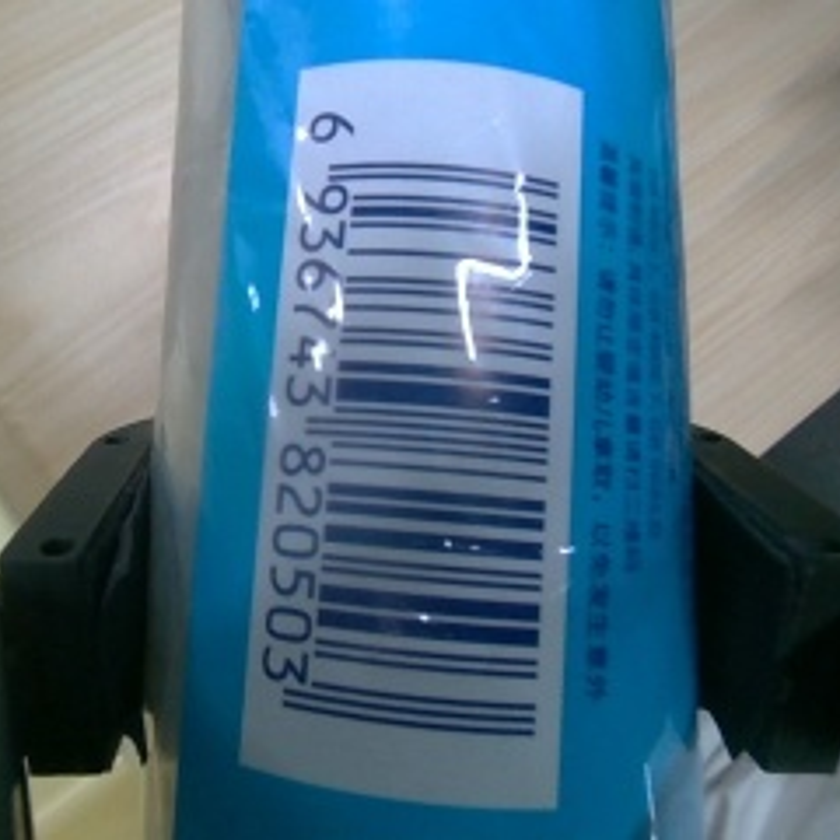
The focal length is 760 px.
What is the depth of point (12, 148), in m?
0.29
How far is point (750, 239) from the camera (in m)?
0.37
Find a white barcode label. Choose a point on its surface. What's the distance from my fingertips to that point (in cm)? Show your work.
Where the fingertips would meet: pixel (390, 470), depth ≈ 11.4 cm
White barcode label: pixel (414, 505), depth ≈ 6.5 cm
Forward = object depth - fingertip depth = 6.5 - 11.4 = -4.9 cm
Right of the fingertips ≈ -0.2 cm
Down from the fingertips ≈ 0.0 cm
Total distance = √(forward² + right² + down²) = √((-4.9)² + (-0.2)² + 0.0²) = 4.9 cm
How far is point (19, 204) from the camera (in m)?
0.29
